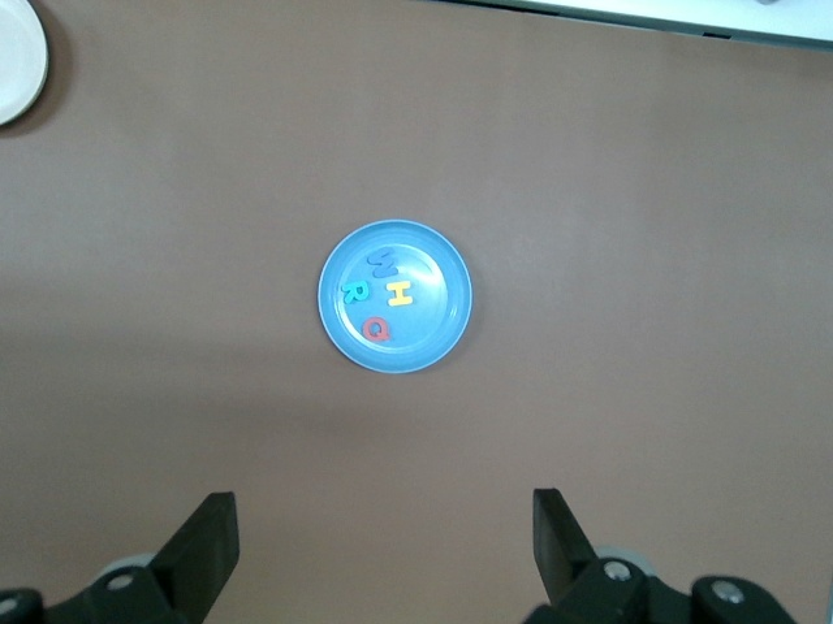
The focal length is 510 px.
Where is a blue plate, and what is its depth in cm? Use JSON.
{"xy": [435, 299], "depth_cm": 66.8}
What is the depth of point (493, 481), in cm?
68.4
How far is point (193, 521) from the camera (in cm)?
12.9
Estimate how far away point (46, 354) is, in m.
0.67
